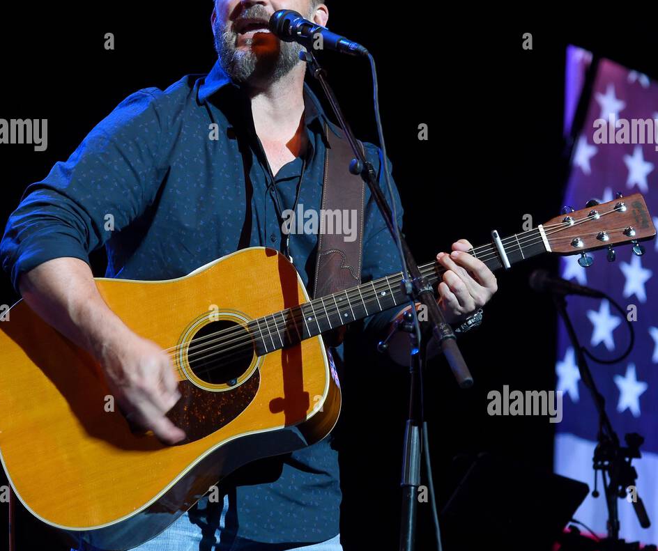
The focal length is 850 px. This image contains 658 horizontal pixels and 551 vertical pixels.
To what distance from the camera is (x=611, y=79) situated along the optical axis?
5618mm

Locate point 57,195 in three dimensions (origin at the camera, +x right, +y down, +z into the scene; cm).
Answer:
(-82, -24, 257)

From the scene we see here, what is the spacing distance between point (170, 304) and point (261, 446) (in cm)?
52

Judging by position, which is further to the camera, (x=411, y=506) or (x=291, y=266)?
(x=291, y=266)

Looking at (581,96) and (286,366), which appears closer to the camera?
(286,366)

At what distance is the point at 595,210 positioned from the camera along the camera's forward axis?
9.51ft

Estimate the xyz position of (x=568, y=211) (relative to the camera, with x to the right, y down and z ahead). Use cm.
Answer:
(82, -22, 294)

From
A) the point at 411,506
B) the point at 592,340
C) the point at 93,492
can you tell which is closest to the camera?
the point at 411,506

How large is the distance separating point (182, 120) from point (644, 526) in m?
3.21

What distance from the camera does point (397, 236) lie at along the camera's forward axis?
229 cm

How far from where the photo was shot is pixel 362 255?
9.88 ft

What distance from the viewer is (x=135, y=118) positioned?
2.78 metres

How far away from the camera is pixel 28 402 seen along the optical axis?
8.17 feet

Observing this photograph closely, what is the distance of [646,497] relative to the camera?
18.3ft

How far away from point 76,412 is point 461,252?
4.17ft

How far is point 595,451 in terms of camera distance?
484cm

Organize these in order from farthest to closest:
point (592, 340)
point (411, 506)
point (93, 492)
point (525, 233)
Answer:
point (592, 340)
point (525, 233)
point (93, 492)
point (411, 506)

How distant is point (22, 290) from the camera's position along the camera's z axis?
2470 mm

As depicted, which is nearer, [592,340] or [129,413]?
[129,413]

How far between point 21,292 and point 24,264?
0.41 ft

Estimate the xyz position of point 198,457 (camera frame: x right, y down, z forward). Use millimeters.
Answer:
(-373, 518, 2442)

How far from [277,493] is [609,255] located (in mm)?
1326

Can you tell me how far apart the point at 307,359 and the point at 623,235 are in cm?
113
